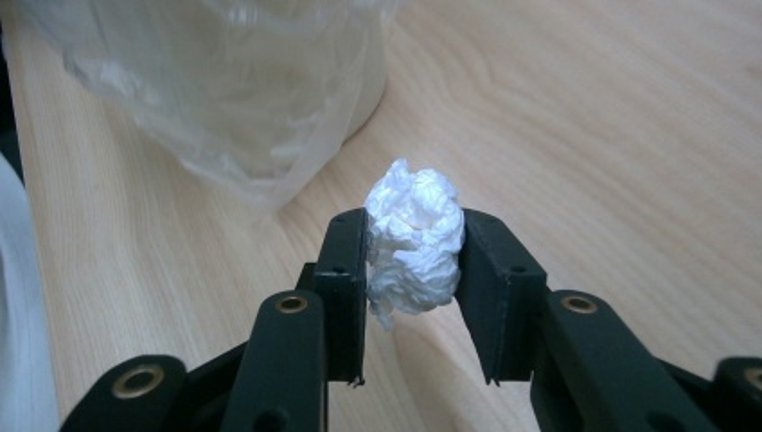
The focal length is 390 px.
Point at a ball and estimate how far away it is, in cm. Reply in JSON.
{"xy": [414, 243], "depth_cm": 9.3}
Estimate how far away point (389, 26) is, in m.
0.252
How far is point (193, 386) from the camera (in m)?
0.061
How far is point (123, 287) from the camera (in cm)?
18.1
